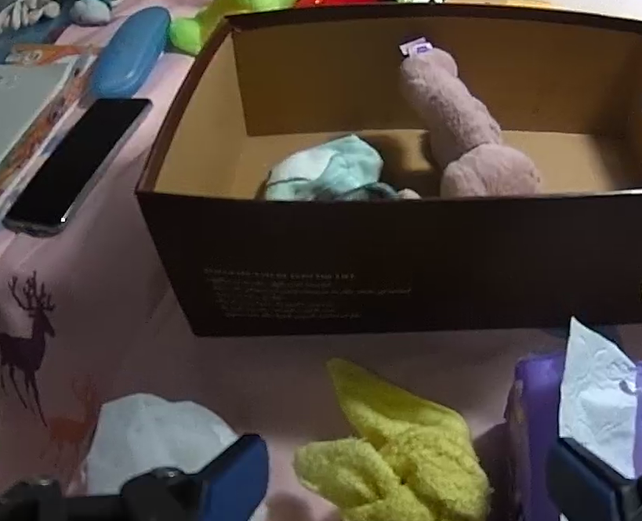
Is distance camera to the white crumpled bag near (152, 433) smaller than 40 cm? Yep
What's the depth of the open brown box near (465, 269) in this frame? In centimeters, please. 27.5 cm
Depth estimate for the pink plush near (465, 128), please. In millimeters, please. 336 mm
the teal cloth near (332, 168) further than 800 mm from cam Nope
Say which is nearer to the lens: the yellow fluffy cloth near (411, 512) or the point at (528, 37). The yellow fluffy cloth near (411, 512)
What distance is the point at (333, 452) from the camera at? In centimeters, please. 24.1 cm
